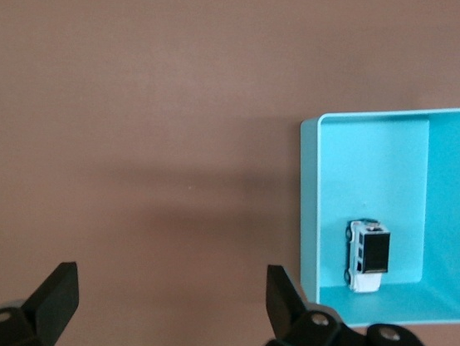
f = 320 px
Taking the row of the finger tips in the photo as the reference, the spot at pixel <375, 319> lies below it.
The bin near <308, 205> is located 38.5 cm from the end effector's fingertips.
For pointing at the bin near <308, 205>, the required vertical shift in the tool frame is down.
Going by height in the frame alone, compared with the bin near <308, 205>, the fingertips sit lower.
